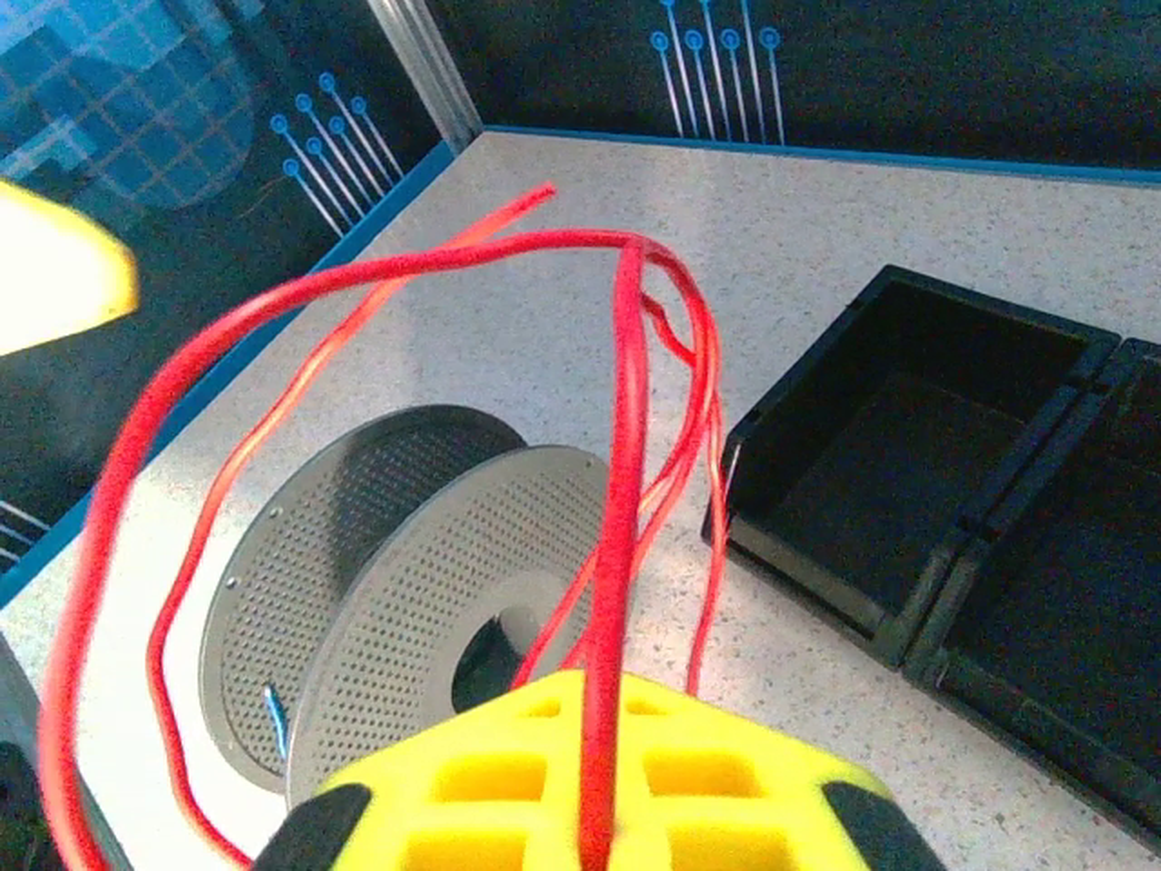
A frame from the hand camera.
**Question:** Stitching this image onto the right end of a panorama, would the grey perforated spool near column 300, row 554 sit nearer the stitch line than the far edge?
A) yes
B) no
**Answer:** A) yes

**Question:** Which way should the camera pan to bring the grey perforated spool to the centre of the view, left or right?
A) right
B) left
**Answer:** B) left

